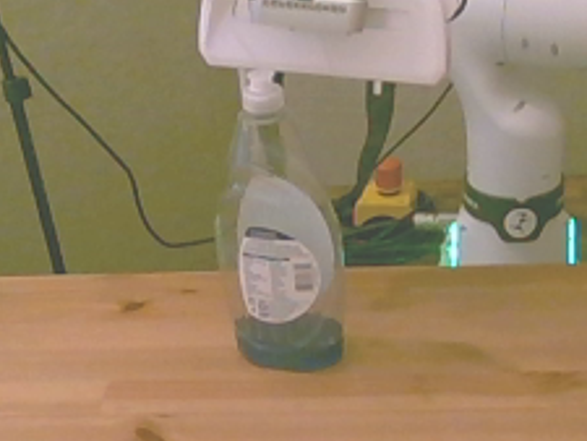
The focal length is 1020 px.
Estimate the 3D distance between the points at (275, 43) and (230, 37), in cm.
3.7
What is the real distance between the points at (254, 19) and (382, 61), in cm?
10.6
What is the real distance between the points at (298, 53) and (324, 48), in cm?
2.2
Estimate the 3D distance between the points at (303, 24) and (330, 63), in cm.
3.5
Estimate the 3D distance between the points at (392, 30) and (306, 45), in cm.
7.0
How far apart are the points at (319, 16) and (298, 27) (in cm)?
1.8
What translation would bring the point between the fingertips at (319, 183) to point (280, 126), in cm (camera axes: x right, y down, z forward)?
-3.2, -4.6, -1.3
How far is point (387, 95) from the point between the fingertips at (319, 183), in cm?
10.0
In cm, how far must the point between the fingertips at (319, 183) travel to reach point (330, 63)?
10.6
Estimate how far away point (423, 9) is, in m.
0.763
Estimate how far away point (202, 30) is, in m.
0.804
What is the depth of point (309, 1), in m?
0.782
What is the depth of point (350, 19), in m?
0.781
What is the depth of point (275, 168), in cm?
84.9
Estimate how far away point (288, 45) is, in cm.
79.7
